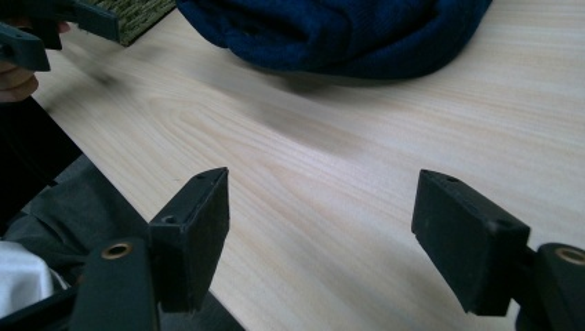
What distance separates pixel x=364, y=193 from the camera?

It's about 140mm away.

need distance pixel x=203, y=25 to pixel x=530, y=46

About 198mm apart.

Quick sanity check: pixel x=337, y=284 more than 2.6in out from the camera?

yes

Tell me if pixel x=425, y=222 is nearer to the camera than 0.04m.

no

